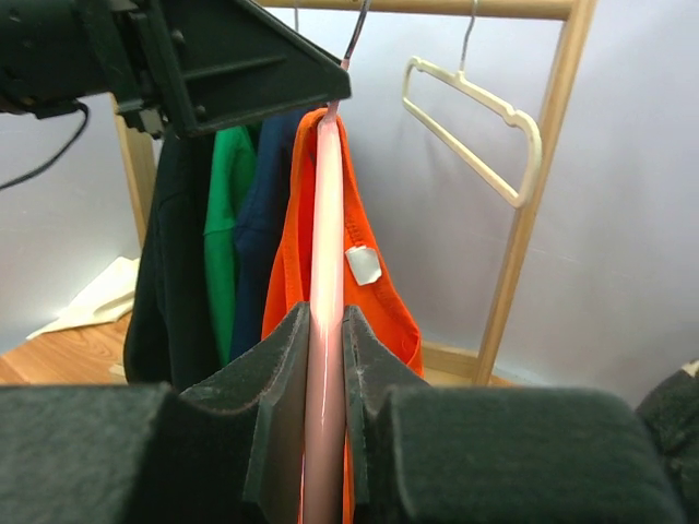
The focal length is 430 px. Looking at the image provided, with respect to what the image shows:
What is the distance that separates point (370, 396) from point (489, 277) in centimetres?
68.3

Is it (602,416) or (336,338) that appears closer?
(602,416)

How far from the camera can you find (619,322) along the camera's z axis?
0.63m

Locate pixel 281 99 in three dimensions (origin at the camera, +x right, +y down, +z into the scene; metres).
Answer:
(-0.031, -0.076, 0.202)

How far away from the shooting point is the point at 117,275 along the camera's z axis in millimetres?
917

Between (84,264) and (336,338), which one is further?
(84,264)

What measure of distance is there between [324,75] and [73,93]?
0.11 metres

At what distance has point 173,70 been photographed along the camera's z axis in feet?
0.57

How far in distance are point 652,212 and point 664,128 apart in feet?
0.35

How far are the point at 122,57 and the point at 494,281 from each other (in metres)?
0.65

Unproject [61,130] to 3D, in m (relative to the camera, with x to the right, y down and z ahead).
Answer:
(-0.517, -0.234, 0.764)

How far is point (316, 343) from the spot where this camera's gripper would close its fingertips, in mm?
26

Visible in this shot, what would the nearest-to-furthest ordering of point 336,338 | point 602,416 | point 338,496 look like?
point 602,416, point 338,496, point 336,338

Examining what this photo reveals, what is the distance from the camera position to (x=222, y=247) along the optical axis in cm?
35.5

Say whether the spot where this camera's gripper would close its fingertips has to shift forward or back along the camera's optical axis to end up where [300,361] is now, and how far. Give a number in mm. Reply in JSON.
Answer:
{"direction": "back", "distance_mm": 43}

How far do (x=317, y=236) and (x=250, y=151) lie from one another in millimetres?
267

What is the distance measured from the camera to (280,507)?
77 millimetres

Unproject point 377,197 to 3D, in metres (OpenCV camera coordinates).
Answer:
(0.055, -0.111, 0.761)

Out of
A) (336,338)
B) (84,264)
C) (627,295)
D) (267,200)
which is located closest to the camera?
(336,338)

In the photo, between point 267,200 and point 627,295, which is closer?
point 267,200

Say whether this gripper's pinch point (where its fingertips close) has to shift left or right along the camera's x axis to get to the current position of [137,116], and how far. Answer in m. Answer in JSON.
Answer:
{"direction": "left", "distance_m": 0.079}

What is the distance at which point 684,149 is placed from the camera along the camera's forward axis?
1.675 feet

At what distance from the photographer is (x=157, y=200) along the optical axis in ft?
1.15

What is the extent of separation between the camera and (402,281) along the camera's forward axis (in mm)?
808

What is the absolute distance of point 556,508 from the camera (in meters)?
0.03

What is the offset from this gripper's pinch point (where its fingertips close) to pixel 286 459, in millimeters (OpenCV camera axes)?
(-5, 20, -66)

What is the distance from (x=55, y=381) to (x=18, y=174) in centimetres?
36.1
